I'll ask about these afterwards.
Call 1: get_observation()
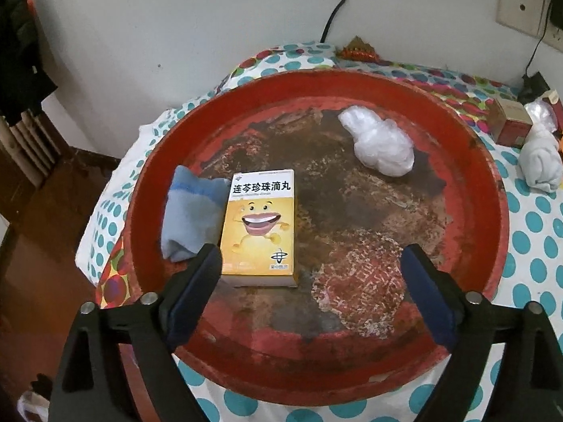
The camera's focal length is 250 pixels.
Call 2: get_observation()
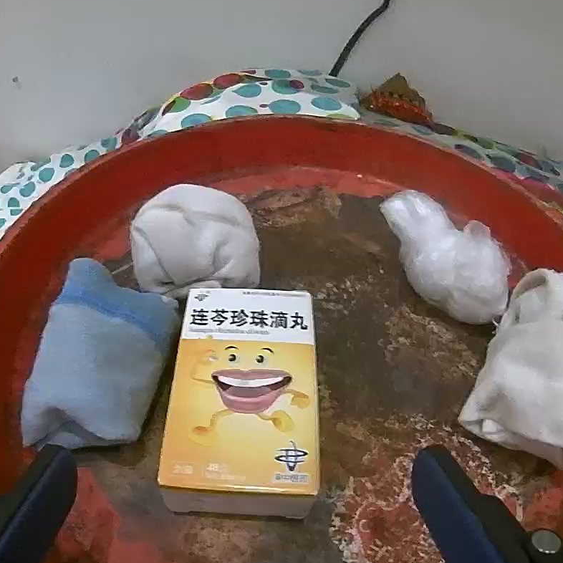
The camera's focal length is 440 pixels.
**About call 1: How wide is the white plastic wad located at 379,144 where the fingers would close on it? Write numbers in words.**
five centimetres

